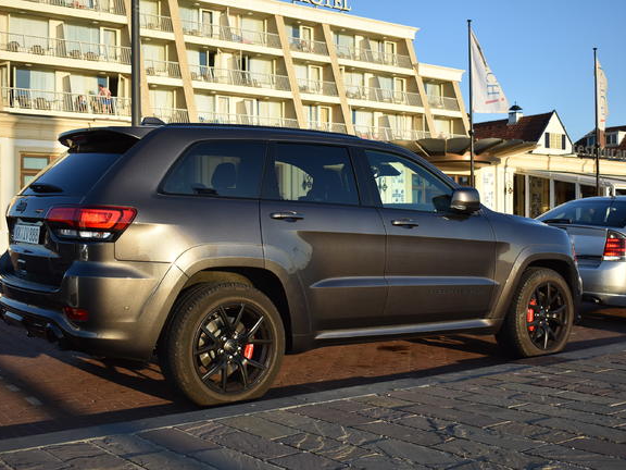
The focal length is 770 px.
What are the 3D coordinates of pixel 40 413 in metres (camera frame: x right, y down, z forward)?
(-1.67, 1.10, 4.73)

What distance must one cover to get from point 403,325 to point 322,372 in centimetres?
82

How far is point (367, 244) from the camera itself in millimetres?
5247

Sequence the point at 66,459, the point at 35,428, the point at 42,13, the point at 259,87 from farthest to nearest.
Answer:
the point at 259,87, the point at 42,13, the point at 35,428, the point at 66,459

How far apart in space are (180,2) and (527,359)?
1470 inches

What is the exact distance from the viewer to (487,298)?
597cm

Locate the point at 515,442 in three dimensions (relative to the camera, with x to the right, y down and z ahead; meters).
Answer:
(0.90, 0.92, 3.44)

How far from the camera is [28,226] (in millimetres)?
4798

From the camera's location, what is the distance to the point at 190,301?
4491mm

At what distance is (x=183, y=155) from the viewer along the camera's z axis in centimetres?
476

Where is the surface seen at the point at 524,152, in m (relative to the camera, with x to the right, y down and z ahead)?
(12.61, -4.90, 46.32)

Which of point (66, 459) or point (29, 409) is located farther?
point (29, 409)

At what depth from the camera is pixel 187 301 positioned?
4.50m

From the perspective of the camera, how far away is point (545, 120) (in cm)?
5763

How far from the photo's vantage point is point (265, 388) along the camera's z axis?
15.6 ft

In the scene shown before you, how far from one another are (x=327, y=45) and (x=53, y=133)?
65.7ft

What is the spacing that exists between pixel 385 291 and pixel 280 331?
34.7 inches

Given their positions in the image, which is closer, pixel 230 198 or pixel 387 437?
pixel 387 437

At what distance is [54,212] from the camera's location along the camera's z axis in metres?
4.48

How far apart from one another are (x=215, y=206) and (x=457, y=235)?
6.54 feet

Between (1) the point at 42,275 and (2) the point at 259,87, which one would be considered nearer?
(1) the point at 42,275

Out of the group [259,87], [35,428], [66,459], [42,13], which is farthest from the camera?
[259,87]

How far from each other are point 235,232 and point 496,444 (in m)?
2.02
